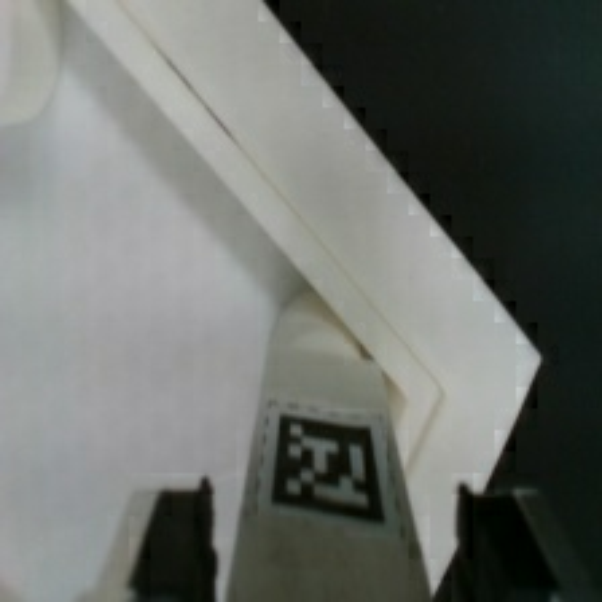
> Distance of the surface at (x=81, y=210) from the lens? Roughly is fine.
The depth is 14 cm.
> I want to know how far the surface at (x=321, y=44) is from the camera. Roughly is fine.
Approximately 13 cm.
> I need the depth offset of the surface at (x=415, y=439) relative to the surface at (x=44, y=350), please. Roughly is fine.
Something like -2 cm.
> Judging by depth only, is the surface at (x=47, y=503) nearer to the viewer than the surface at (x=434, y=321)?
no
